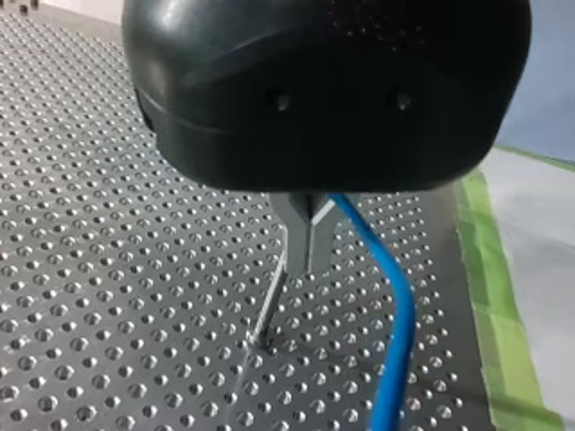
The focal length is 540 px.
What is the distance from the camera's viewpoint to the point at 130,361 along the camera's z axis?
0.30m

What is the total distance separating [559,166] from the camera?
737mm

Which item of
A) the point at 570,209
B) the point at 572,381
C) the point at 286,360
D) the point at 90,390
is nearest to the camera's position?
the point at 90,390

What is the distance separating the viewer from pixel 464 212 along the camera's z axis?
0.55 metres

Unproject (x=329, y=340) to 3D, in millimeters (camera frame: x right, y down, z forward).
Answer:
(28, 82, 358)

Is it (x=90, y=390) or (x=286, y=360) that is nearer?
(x=90, y=390)

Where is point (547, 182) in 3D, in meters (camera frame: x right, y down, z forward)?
(0.313, -0.040, 0.677)

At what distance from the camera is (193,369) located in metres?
0.31

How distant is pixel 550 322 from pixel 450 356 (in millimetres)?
119

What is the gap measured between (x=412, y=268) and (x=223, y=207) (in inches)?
6.39

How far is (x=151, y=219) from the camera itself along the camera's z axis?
1.341ft

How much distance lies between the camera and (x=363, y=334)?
1.217ft

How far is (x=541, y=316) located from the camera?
1.471 feet

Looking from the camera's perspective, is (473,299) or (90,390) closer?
(90,390)

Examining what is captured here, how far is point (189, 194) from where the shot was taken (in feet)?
1.47

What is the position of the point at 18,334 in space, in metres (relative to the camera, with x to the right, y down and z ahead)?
(-0.149, 0.066, 0.298)

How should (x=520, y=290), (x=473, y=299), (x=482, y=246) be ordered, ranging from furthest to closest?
1. (x=482, y=246)
2. (x=520, y=290)
3. (x=473, y=299)

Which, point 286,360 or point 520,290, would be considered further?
point 520,290

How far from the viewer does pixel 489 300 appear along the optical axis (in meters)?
0.44

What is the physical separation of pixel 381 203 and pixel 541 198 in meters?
0.23

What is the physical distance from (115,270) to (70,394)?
9.6cm

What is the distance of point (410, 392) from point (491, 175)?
0.38m

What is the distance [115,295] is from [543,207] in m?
0.48
